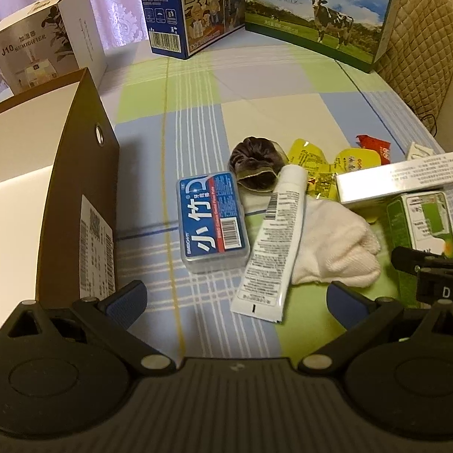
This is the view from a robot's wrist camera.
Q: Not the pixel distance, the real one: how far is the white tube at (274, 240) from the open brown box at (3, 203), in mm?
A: Straight line: 345 millimetres.
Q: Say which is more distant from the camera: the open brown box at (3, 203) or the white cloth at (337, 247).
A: That would be the open brown box.
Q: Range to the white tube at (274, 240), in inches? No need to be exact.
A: Estimated at 9 inches.
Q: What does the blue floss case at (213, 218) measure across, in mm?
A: About 54 millimetres across.
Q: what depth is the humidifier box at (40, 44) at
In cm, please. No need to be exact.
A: I'd estimate 25 centimetres.
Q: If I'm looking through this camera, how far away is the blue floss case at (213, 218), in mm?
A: The blue floss case at (213, 218) sits about 227 millimetres away.
